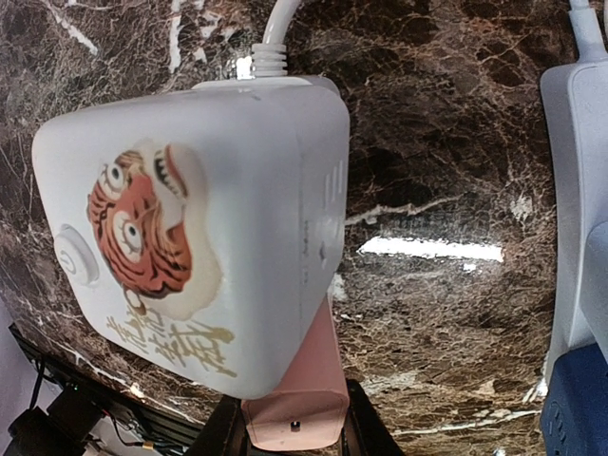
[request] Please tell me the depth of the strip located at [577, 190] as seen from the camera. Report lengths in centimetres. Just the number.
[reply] 7.9
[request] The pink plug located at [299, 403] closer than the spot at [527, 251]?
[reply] yes
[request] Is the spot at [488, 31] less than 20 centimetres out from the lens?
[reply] yes
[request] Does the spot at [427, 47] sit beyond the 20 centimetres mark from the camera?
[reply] no
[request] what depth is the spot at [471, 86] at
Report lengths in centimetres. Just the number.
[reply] 9.8
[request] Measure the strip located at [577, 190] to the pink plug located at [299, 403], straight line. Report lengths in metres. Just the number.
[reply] 0.108
